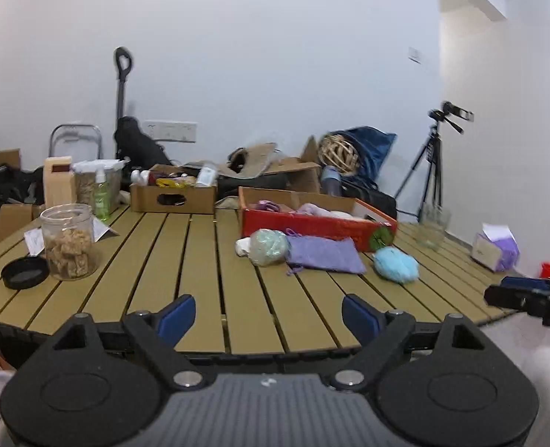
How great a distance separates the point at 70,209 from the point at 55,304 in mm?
149

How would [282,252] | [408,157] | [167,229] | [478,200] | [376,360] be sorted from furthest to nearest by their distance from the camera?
[478,200]
[408,157]
[167,229]
[282,252]
[376,360]

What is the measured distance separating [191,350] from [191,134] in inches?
44.05

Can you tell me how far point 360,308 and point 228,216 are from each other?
59.6cm

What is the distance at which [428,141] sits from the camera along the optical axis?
3.884 feet

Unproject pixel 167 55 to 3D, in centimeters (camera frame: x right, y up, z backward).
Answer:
(-48.7, 77.7, -102.9)

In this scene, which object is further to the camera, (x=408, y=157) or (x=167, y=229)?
(x=408, y=157)

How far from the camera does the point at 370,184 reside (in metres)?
1.204

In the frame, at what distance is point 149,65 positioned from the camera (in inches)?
40.27

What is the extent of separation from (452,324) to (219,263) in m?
0.399

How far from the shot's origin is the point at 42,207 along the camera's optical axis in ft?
1.885

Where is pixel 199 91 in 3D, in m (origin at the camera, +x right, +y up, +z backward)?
(-0.342, 0.603, -1.124)

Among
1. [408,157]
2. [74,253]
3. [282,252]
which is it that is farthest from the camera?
[408,157]

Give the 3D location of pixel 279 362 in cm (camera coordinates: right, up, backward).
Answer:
(0.5, -14.1, -25.5)

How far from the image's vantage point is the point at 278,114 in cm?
124.3

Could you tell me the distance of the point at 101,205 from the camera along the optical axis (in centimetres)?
53.8

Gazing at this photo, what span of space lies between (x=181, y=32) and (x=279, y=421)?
1405 mm

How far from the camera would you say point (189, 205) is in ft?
2.173

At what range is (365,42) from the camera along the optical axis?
121.6 cm

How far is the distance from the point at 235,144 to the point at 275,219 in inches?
33.19

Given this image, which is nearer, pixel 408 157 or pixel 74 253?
pixel 74 253

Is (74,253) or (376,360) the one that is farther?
(74,253)

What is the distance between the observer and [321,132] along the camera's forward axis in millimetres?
1318
